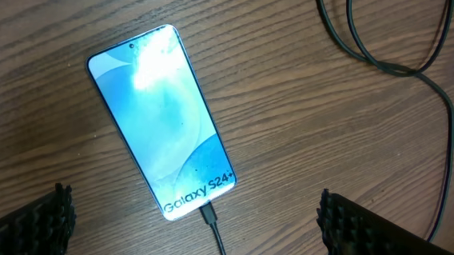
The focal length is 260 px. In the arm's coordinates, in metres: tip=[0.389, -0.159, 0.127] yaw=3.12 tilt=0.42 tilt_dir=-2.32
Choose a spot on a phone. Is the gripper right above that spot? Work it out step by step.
Phone: at (142, 73)
Going straight down, the gripper lands at: (154, 130)
Gap right in the picture ≈ -0.009 m
Gap up in the picture ≈ 0.046 m
Picture right, in the arm's axes = (cos(yaw), sin(yaw)) = (cos(3.12), sin(3.12)) = (-1.000, 0.022)
Picture up, in the arm's axes = (-sin(yaw), cos(yaw)) = (-0.022, -1.000)
Move = gap right × picture right + gap up × picture up = -0.009 × (-1.000, 0.022) + 0.046 × (-0.022, -1.000) = (0.008, -0.046) m
Goal = tip + move = (0.389, -0.159) + (0.008, -0.046) = (0.397, -0.205) m
Length of the move = √(0.008² + (-0.046)²) = 0.047 m
Lined up (within 0.02 m)? 0.047 ≥ 0.02, so no
